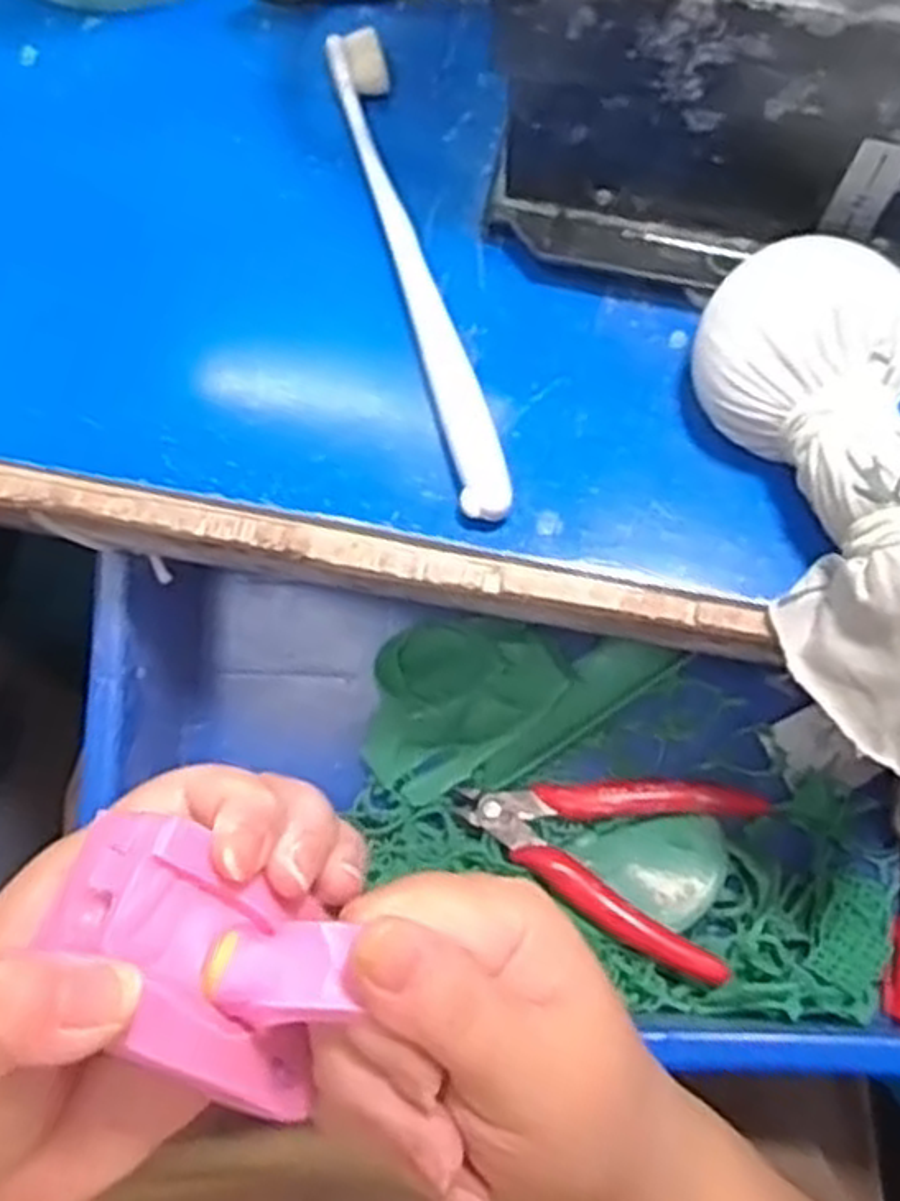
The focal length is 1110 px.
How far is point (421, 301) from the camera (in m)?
0.353
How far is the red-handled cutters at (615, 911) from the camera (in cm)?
44.5
